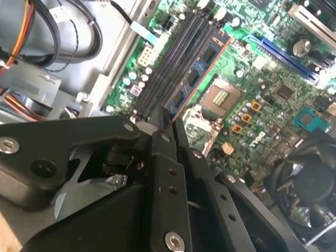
In this image, the depth of the ram near 198,75 is roughly 289 millimetres.
The camera is separated from the spot at pixel 80,129 by 90 millimetres.
Looking through the camera, the spot at pixel 37,76 is about 232 millimetres away.
The distance from the camera to the spot at pixel 154,169 comes out to 89 millimetres.
Measured from the camera, the spot at pixel 316,201 is 247 millimetres away.
The picture puts the spot at pixel 319,47 at a depth of 291 millimetres.
The range from the camera to the spot at pixel 81,178 is 97 millimetres.
The camera sees the spot at pixel 231,59 at a depth of 289 millimetres.
